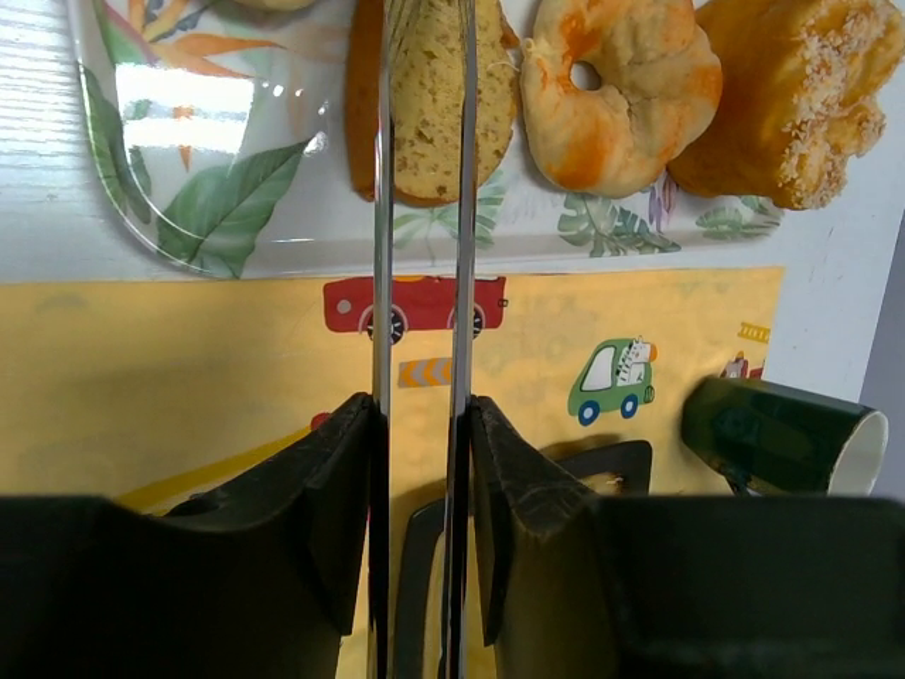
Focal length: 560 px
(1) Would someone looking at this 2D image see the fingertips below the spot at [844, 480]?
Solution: no
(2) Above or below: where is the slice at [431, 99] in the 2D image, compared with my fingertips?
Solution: above
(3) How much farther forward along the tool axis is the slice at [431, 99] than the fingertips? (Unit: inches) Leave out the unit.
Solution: 5.2
